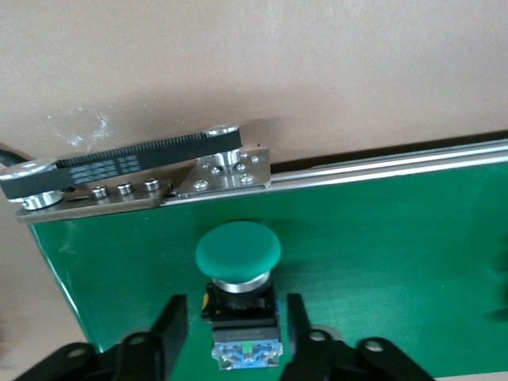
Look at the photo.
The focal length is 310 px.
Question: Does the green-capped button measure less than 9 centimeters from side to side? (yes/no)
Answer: yes

